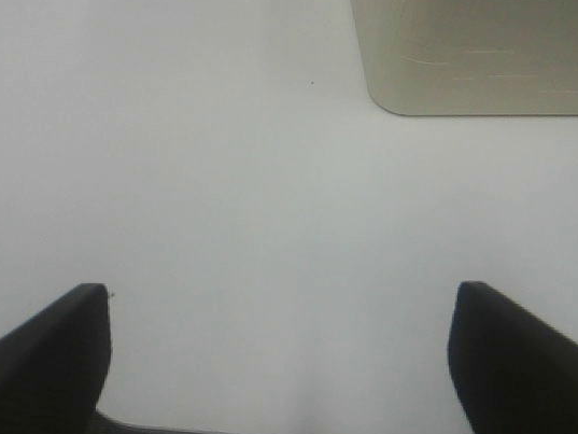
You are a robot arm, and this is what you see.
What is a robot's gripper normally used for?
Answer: Grasping and holding objects
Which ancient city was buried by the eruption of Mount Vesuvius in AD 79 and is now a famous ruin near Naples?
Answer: Pompeii
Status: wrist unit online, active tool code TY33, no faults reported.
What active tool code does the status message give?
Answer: The active tool code is TY33.
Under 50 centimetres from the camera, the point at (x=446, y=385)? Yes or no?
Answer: yes
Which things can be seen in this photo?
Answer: Two dark gripper fingers, a pale surface, a beige bin-like object
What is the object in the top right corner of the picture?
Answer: It is a beige, smooth-sided object with a rounded corner, like a bin or container.
